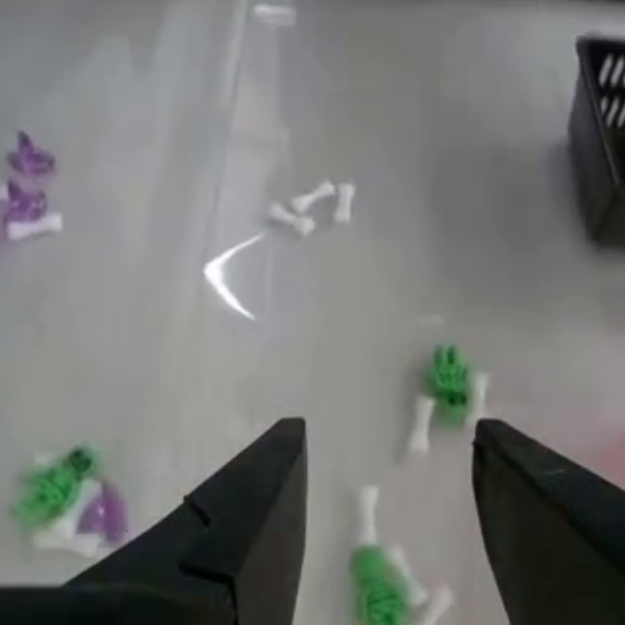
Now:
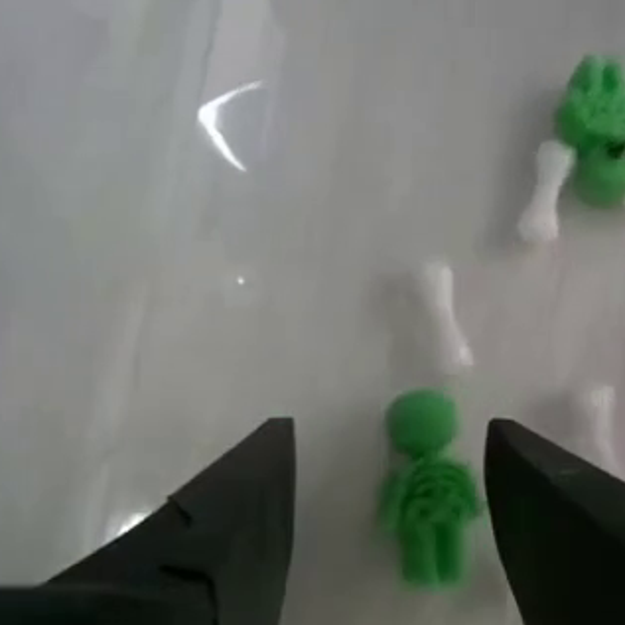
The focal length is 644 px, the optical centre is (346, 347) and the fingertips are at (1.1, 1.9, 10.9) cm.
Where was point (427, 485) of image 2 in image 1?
[376, 596]
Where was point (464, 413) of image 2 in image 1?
[387, 558]
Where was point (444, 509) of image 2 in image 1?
[388, 607]
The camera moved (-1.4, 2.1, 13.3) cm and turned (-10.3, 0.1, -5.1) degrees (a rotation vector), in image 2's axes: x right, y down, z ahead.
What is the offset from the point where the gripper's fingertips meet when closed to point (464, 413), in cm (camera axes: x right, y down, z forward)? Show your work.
In image 1: (387, 558)
Lens distortion: small
With the camera's turn undone = (387, 558) rotated by (10.3, -0.1, 5.1) degrees = (371, 438)
Parallax in x = 371 - 464 = -93 px
Pixels from centre = 371 - 346 = 25 px
Depth = (focal length * move right - pixels from centre * move ahead) / parallax = (644 * (-1.4) - 25 * 13.3) / (-93) = (-901.6 - 332.5) / (-93) = -1234.1 / (-93) = 13.3 cm
Right of the camera = (x - centre x) * depth / focal length = (464 - 346) * 13.3 / 644 = 2.4 cm
Down from the camera = (y - centre y) * depth / focal length = (413 - 347) * 13.3 / 644 = 1.4 cm
From the fingertips = (right, down, depth) - fingertips = (2.4, 1.4, 13.3) - (1.1, 1.9, 10.9) = (1.3, -0.5, 2.4) cm
Between the fingers? no
